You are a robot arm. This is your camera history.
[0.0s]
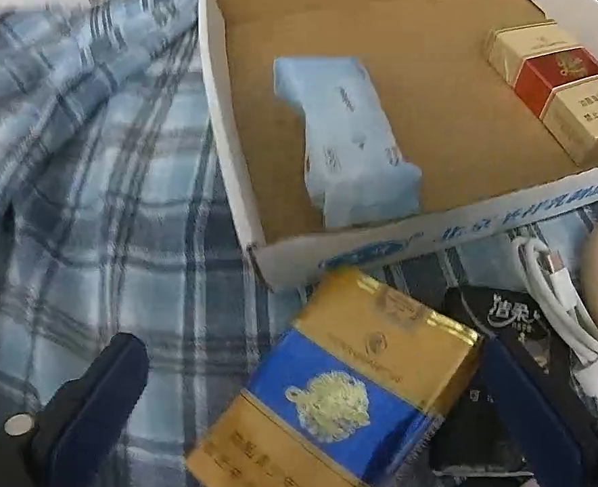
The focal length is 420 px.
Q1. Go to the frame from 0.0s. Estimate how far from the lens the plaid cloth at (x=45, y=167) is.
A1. Maybe 18.8cm.

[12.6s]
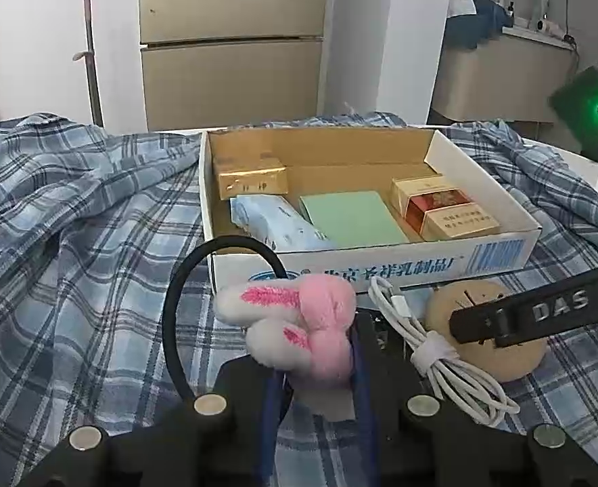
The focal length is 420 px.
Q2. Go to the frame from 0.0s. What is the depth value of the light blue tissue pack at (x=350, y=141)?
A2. Estimated at 14.4cm.

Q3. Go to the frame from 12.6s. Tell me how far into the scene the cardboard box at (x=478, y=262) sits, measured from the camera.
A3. It's about 27.5cm away.

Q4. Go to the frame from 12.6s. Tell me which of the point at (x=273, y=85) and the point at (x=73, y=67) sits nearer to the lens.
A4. I'd say the point at (x=273, y=85).

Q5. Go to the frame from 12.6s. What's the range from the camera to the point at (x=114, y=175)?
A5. I'd say 32.6cm.

